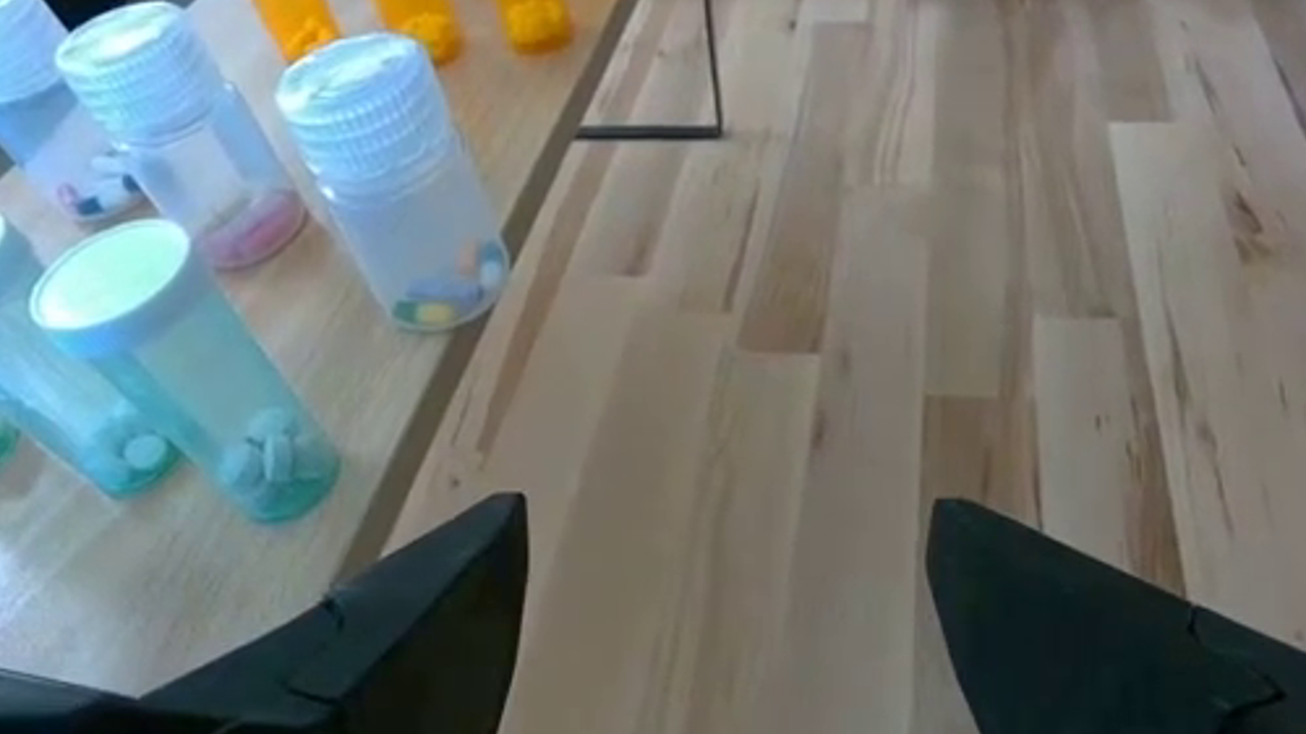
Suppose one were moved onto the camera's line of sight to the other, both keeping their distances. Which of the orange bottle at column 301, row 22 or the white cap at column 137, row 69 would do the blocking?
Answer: The white cap.
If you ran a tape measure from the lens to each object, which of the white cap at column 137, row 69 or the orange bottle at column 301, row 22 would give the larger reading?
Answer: The orange bottle.
